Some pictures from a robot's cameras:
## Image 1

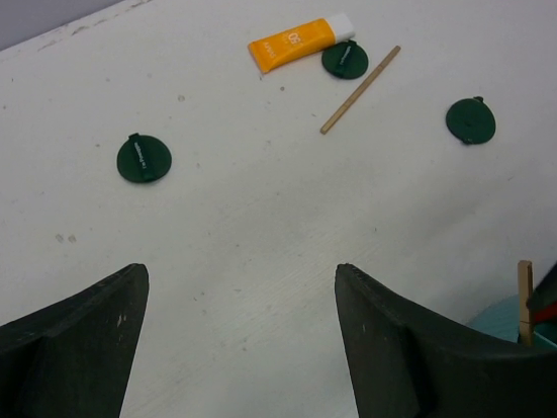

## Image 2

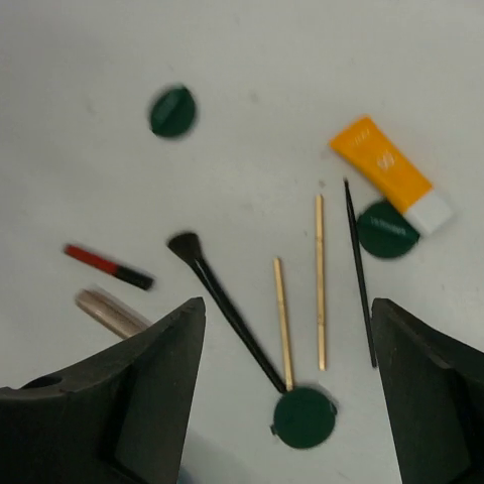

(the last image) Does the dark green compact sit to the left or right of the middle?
right
